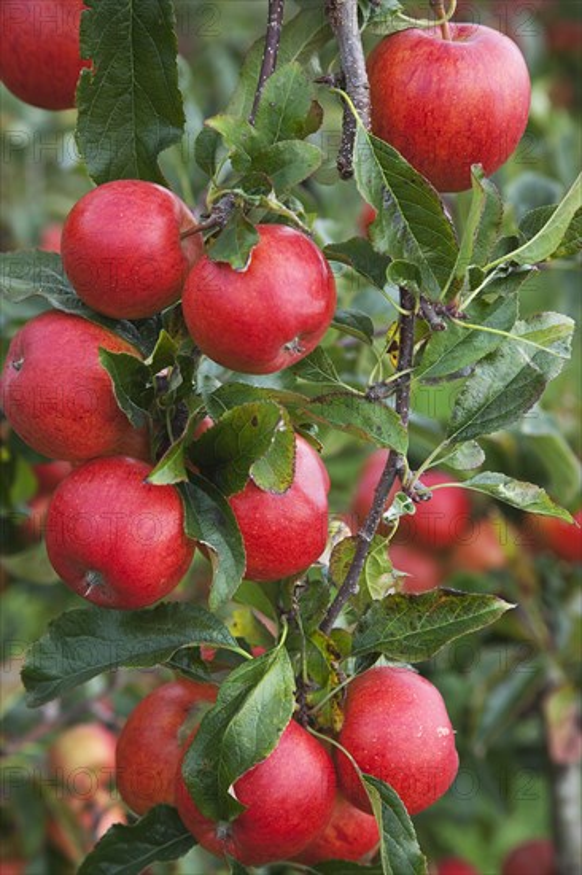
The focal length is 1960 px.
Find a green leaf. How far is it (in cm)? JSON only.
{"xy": [113, 645], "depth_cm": 88.6}
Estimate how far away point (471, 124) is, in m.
0.860
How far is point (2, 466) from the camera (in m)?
1.157
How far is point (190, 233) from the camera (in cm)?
84.2
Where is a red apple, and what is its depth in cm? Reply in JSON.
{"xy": [450, 101], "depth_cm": 85.7}
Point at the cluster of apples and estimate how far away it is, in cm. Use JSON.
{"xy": [298, 770], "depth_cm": 83.4}
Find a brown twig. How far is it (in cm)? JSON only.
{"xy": [387, 473], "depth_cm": 84.4}
